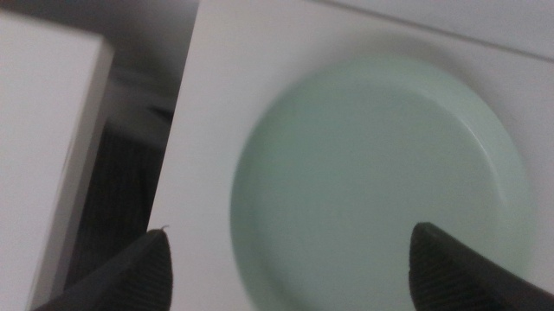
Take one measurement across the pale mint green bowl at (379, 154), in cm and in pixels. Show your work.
Physical span ≈ 19.9 cm
Opposite edges: (235, 183), (527, 183)
Span in pixels = 527 − 235 = 292 px
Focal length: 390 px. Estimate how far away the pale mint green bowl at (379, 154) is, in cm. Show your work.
Distance from the camera = focal length × physical span / span in pixels = 390 × 19.9 / 292 = 26.6 cm
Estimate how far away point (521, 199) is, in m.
0.269
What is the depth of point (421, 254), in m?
0.108
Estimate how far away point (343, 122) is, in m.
0.262
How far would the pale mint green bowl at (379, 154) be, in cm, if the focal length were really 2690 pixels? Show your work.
Distance from the camera = focal length × physical span / span in pixels = 2690 × 19.9 / 292 = 183.3 cm
